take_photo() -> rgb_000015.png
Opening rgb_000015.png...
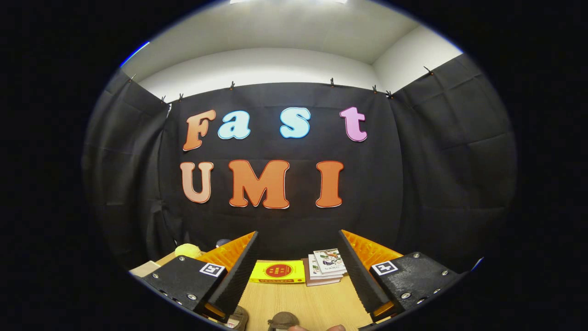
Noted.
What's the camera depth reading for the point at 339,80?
143.9 cm
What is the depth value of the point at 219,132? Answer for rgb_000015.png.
102.0 cm
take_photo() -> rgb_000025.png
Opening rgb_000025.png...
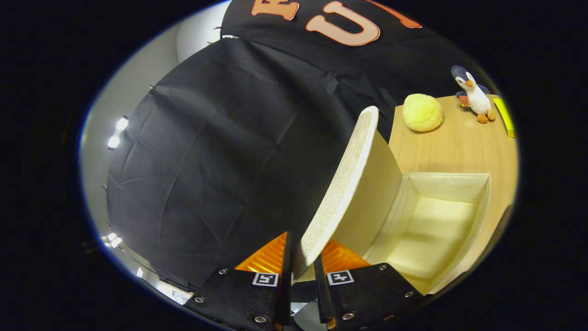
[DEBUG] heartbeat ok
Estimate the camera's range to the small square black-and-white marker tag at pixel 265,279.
6.4 cm
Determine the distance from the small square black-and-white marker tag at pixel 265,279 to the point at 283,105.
93.7 cm
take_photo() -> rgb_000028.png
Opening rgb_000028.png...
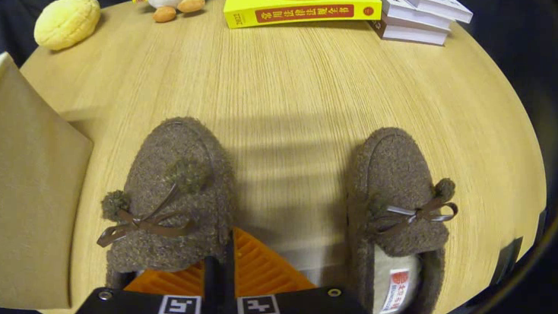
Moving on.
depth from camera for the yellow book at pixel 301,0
32.5 cm
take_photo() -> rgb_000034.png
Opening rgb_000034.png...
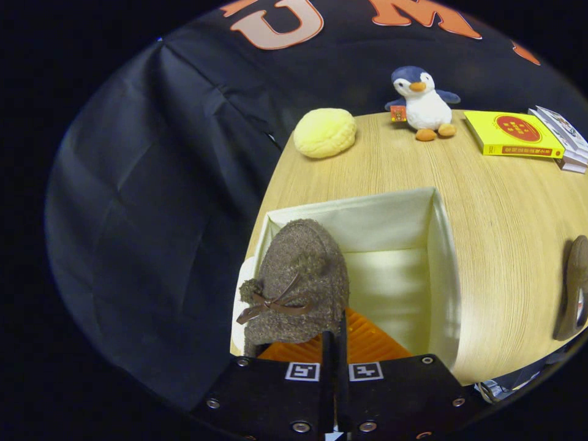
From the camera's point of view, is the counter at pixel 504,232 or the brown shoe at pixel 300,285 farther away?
the counter
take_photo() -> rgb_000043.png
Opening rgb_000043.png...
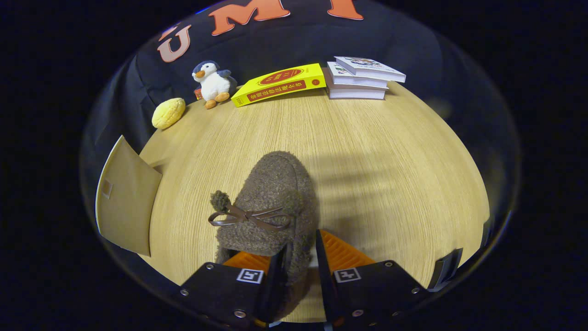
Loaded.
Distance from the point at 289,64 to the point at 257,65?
14.9 cm
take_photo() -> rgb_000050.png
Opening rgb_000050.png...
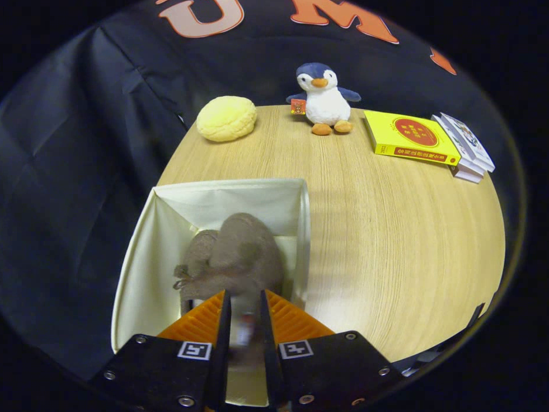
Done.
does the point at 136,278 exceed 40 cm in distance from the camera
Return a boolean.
false
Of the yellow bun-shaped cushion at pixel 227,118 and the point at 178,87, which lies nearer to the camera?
the yellow bun-shaped cushion at pixel 227,118
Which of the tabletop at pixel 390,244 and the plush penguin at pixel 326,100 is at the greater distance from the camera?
the plush penguin
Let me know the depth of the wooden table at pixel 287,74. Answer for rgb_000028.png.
31.7 cm
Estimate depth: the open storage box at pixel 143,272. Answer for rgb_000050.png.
18.5 cm
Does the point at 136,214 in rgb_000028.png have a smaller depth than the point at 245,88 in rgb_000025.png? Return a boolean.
true
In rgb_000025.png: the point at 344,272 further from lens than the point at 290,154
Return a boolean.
false
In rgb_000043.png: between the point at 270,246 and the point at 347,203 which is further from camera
the point at 347,203
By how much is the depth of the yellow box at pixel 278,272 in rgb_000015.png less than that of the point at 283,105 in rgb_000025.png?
24.5 cm
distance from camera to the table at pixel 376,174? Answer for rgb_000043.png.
20.3 cm
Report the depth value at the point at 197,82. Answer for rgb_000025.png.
63.0 cm
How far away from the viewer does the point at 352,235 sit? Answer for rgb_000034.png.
26.1 cm
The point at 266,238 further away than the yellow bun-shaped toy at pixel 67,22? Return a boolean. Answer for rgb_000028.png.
false
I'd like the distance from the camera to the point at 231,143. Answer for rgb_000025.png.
73.0 cm
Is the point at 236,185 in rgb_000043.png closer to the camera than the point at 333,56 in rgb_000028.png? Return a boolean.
true
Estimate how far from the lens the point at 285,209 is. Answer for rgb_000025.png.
82.7 cm
